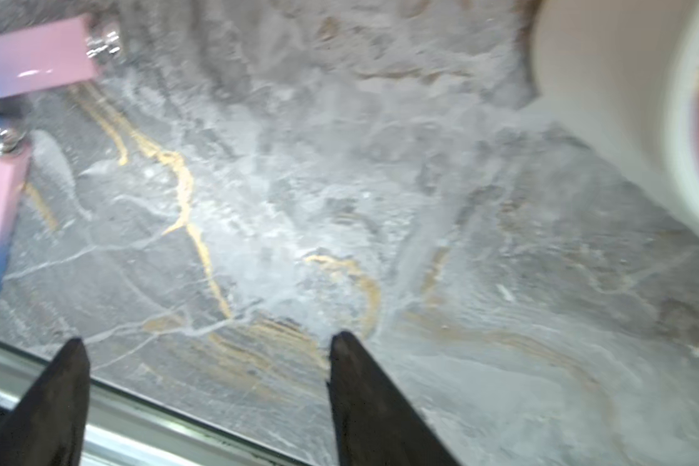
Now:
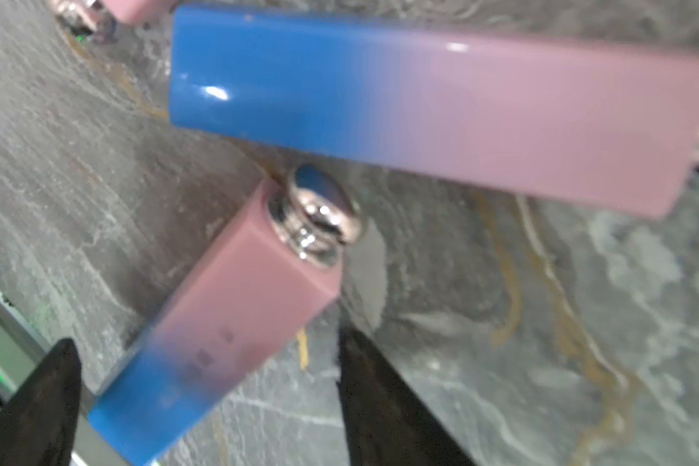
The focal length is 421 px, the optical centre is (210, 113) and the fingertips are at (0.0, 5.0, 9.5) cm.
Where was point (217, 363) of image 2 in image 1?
out of view
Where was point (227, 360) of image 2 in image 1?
out of view
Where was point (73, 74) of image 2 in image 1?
out of view
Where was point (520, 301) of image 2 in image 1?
[121, 140]
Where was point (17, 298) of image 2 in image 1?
out of view
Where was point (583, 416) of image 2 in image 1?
[172, 182]
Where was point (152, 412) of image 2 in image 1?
out of view
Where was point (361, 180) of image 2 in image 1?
[27, 114]
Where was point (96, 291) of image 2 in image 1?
out of view
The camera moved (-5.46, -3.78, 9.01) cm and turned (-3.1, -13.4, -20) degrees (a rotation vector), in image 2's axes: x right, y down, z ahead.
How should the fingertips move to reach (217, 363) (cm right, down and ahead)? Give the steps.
Same point in image 1: out of view, so can't triangulate
Estimated depth ≈ 8.2 cm
Right of the camera ≈ 0.2 cm
Down from the camera ≈ 4.5 cm
From the fingertips = (right, down, depth) − fingertips = (0.2, 4.5, 8.2) − (0.0, 5.0, 9.5) = (0.2, -0.5, -1.3) cm
Between the fingers? maybe
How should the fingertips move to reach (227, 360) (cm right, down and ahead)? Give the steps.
Same point in image 1: out of view, so can't triangulate
Estimated depth ≈ 8.1 cm
Right of the camera ≈ 0.3 cm
Down from the camera ≈ 4.4 cm
From the fingertips = (right, down, depth) − fingertips = (0.3, 4.4, 8.1) − (0.0, 5.0, 9.5) = (0.3, -0.6, -1.4) cm
Between the fingers? maybe
